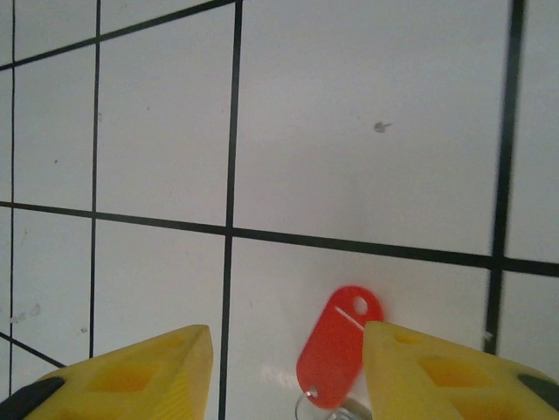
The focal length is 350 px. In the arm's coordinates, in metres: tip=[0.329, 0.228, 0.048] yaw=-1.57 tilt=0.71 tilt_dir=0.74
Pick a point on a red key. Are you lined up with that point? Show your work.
Red key: at (340, 346)
Going straight down, the gripper lands at: (337, 311)
Offset right in the image ≈ 0.001 m
Offset up in the image ≈ -0.013 m
Image right, in the arm's axes = (cos(yaw), sin(yaw)) = (cos(-1.57), sin(-1.57)) = (0.001, -1.000)
Image up, in the arm's axes = (-sin(yaw), cos(yaw)) = (1.000, 0.001)
Move = offset right * image right + offset up * image up = 0.001 * (0.001, -1.000) + (-0.013) * (1.000, 0.001) = (-0.013, -0.001) m
Target = tip + move = (0.329, 0.228) + (-0.013, -0.001) = (0.316, 0.227) m
Length of the move = sqrt((-0.013)^2 + (-0.001)^2) = 0.013 m
Lined up (within 0.02 m)? 0.013 < 0.02, so yes
